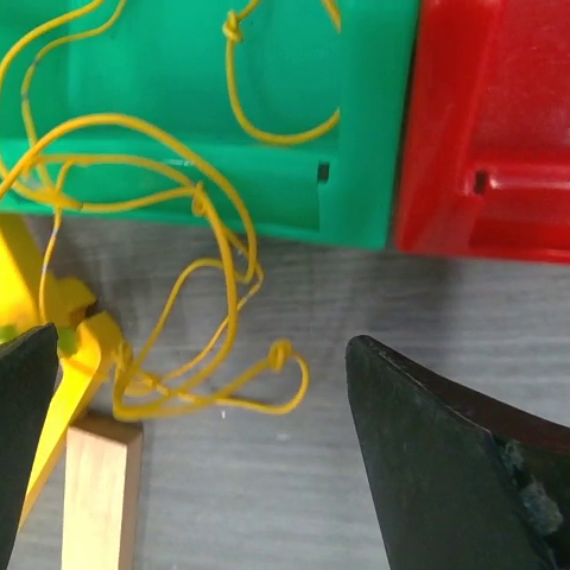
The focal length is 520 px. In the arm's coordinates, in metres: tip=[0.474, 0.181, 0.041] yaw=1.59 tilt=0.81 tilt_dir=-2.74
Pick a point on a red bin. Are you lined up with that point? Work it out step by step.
Red bin: at (523, 70)
Spot straight below the gripper: (227, 327)
Gap right in the picture ~ 0.080 m
Gap up in the picture ~ 0.074 m
Picture right, in the arm's axes = (cos(yaw), sin(yaw)) = (cos(1.59), sin(1.59)) = (-0.019, 1.000)
Picture up, in the arm's axes = (-sin(yaw), cos(yaw)) = (-1.000, -0.019)
Move = gap right * picture right + gap up * picture up = 0.080 * (-0.019, 1.000) + 0.074 * (-1.000, -0.019) = (-0.076, 0.079) m
Target = tip + move = (0.474, 0.181) + (-0.076, 0.079) = (0.398, 0.260) m
Distance to move = sqrt((-0.076)**2 + 0.079**2) = 0.110 m
Lined up (within 0.02 m)? 0.110 >= 0.02, so no
